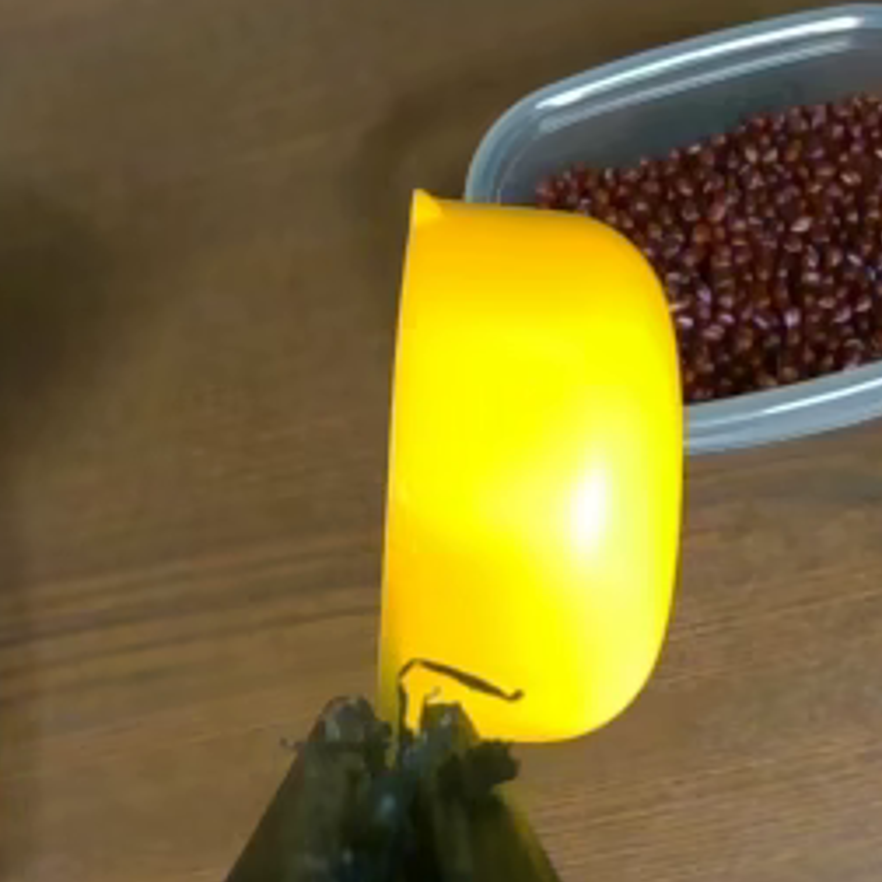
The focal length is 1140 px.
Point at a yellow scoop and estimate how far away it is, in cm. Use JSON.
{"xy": [537, 372], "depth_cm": 10.1}
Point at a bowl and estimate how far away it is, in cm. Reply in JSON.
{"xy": [663, 99], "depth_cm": 34.8}
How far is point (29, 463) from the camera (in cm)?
40.3
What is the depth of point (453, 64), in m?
0.44
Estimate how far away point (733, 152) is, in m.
0.36
